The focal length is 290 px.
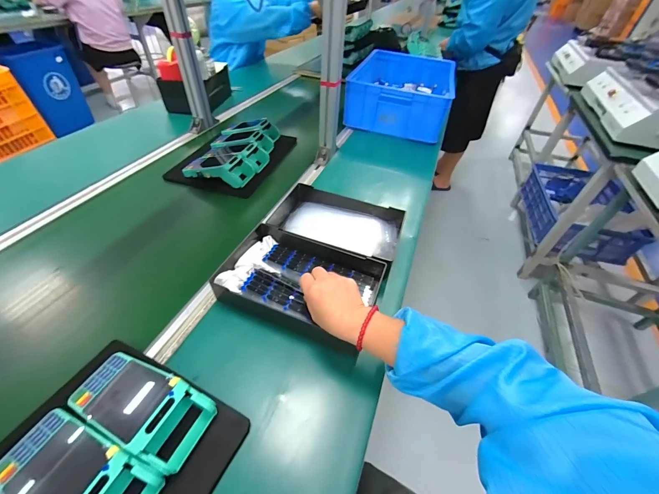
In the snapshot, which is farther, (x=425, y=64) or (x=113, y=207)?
(x=425, y=64)

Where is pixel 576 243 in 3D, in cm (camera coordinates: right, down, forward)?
(117.5, -1.5, 135.8)

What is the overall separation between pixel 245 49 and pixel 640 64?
6.307ft

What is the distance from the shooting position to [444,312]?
1336 mm

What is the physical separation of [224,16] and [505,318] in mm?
2012

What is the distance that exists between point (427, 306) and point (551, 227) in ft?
2.33

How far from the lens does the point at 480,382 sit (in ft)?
0.97

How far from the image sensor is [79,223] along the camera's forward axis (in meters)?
0.72

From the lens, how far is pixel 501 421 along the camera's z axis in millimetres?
256

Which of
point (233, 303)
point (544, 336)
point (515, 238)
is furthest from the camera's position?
point (515, 238)

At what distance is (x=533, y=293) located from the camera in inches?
55.91

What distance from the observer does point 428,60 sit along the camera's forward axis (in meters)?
1.29

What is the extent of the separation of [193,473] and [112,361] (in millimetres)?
181

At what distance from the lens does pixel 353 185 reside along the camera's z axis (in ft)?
2.65

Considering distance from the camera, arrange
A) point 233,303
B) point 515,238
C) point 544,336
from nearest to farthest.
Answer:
point 233,303, point 544,336, point 515,238

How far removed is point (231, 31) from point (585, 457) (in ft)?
6.66

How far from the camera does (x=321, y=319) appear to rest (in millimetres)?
384

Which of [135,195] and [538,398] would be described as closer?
[538,398]

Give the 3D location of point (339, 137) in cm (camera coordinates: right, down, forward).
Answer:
(3.5, -38.9, 101.1)

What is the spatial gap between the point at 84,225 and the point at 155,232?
233mm

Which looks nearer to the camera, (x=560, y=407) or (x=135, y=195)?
(x=560, y=407)

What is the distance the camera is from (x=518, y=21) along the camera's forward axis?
149.0 cm

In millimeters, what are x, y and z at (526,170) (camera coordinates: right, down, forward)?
(1545, -601, 2244)
